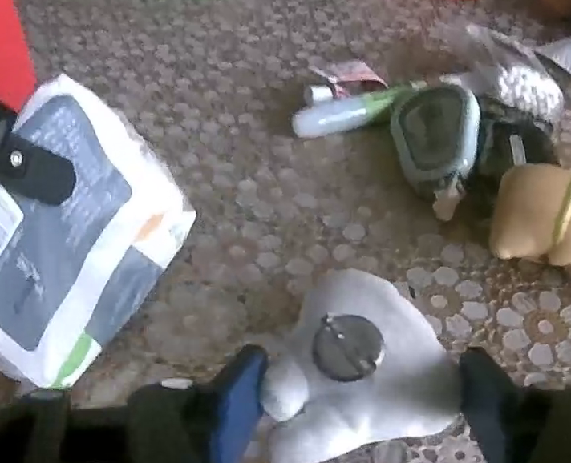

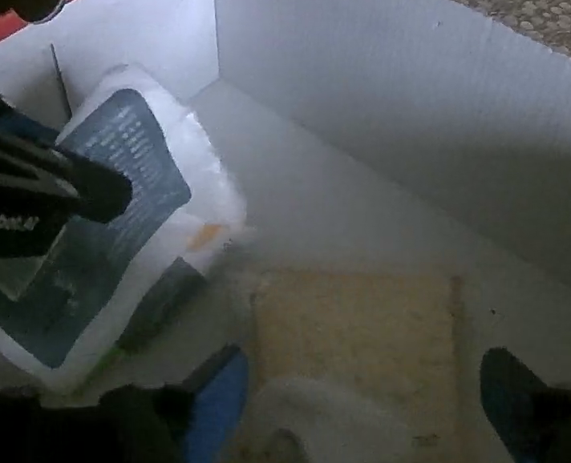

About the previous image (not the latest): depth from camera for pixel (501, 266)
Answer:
266 millimetres or so.
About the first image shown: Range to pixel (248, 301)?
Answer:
Close to 265 millimetres.
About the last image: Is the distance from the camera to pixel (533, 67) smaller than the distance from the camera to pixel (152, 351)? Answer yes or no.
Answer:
yes
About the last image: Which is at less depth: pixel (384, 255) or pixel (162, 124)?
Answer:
Should be pixel (162, 124).
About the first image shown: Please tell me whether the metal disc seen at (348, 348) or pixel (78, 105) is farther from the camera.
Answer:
It would be pixel (78, 105).
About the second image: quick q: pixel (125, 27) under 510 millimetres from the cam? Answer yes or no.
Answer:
yes
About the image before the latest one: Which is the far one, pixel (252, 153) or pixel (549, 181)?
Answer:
Pixel (252, 153) is farther.
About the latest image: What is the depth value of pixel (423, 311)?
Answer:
Depth: 223 millimetres.
